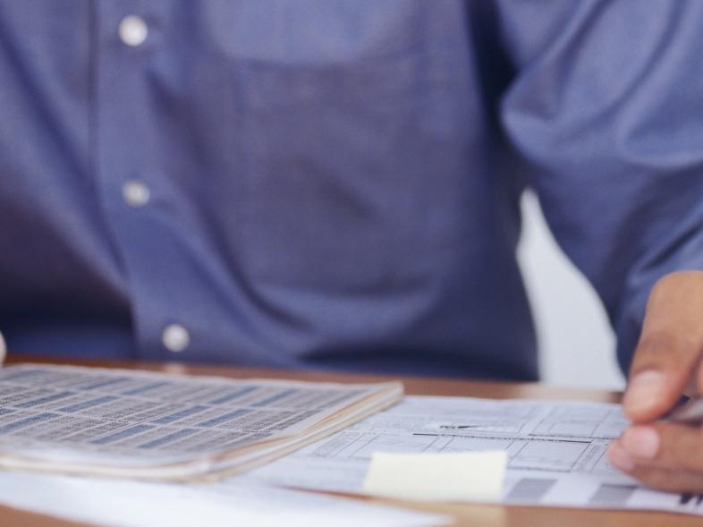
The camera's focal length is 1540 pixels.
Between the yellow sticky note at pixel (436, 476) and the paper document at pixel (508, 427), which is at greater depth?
The paper document.

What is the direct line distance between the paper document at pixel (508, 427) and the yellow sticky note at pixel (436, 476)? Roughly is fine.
About 0.11 m.

